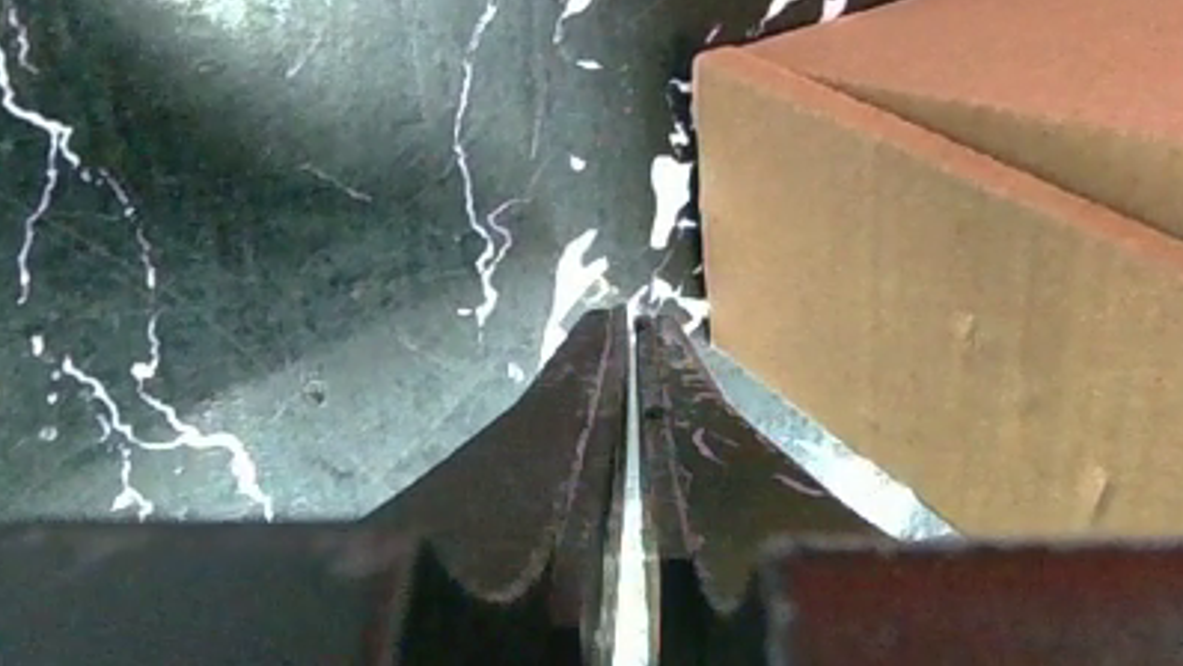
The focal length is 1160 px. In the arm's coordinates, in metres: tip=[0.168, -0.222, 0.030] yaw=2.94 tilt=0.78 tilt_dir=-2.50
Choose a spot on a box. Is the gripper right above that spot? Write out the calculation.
Box: at (1178, 224)
Spot straight below the gripper: (544, 282)
Offset right in the picture ≈ 0.026 m
Offset up in the picture ≈ 0.029 m
Picture right, in the arm's axes = (cos(yaw), sin(yaw)) = (cos(2.94), sin(2.94)) = (-0.980, 0.200)
Picture up, in the arm's axes = (-sin(yaw), cos(yaw)) = (-0.200, -0.980)
Move = offset right × picture right + offset up × picture up = 0.026 × (-0.980, 0.200) + 0.029 × (-0.200, -0.980) = (-0.031, -0.023) m
Target = tip + move = (0.168, -0.222) + (-0.031, -0.023) = (0.137, -0.245) m
Distance to move = √((-0.031)² + (-0.023)²) = 0.039 m
Lined up (within 0.02 m)? 0.039 ≥ 0.02, so no
